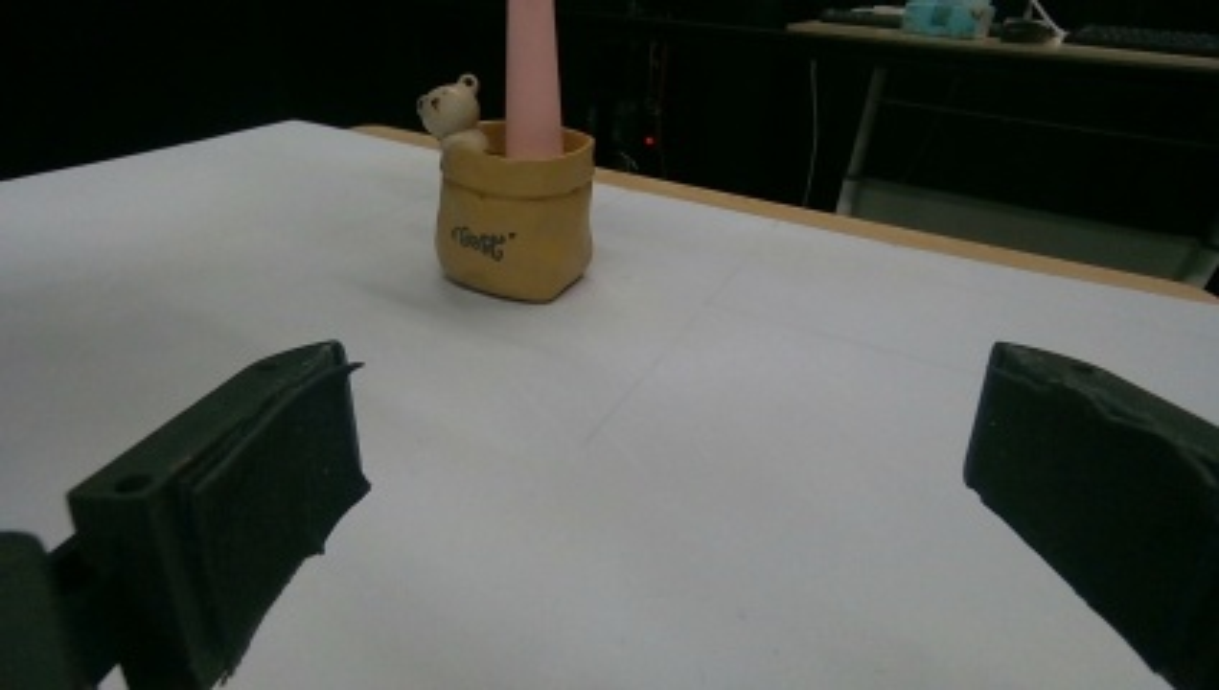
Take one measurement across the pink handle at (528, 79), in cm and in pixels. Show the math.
Real span ≈ 2.5 cm
Edge pixels: (507, 79), (559, 79)
Span in the image = 559 - 507 = 52 px
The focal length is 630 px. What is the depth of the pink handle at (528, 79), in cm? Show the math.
Depth = focal length * real span / span in the image = 630 * 2.5 / 52 = 30.3 cm
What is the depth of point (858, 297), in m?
0.348
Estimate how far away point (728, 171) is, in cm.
179.5
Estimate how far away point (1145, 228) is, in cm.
134.3
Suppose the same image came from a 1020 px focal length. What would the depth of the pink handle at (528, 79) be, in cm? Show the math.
Depth = focal length * real span / span in the image = 1020 * 2.5 / 52 = 49.0 cm
